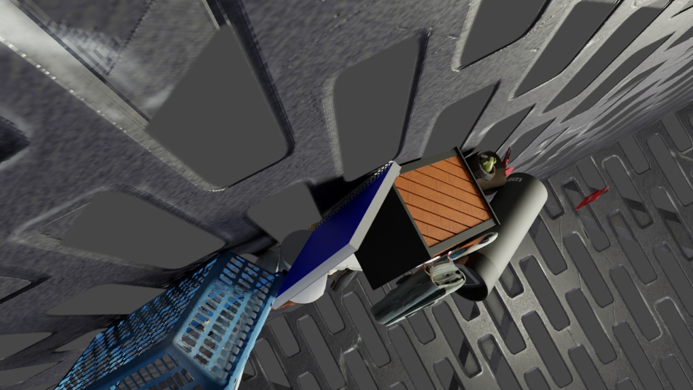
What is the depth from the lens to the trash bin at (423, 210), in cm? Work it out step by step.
Opposite edges: (348, 266), (484, 196)
Physical span across the line of sight: about 23.6 cm
Span in the image = sqrt((484 - 348)^2 + (266 - 196)^2) = 153 px
Focal length: about 620 px
Depth = focal length * physical span / span in the image = 620 * 23.6 / 153 = 95.6 cm
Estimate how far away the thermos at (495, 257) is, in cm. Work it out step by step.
Opposite edges: (534, 175), (461, 296)
Physical span across the line of sight: about 24.2 cm
Span in the image = sqrt((534 - 461)^2 + (296 - 175)^2) = 141 px
Depth = focal length * physical span / span in the image = 620 * 24.2 / 141 = 106.4 cm
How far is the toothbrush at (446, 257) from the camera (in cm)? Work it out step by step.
Opposite edges: (397, 281), (497, 234)
Physical span across the line of sight: about 17.5 cm
Span in the image = sqrt((497 - 397)^2 + (281 - 234)^2) = 110 px
Depth = focal length * physical span / span in the image = 620 * 17.5 / 110 = 98.6 cm
